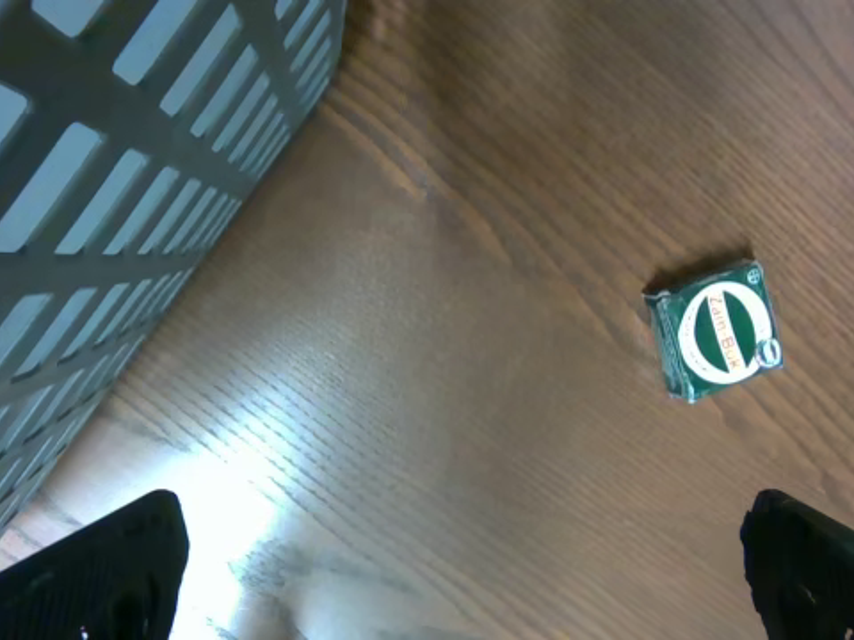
Operator: From the wrist camera, does the small green square packet at 717,333 show up left or right of the gripper?
Robot: right
Operator: How far must the jaws travel forward to reach the level of the small green square packet at 717,333? Give it in millimetres.
Robot: 211 mm
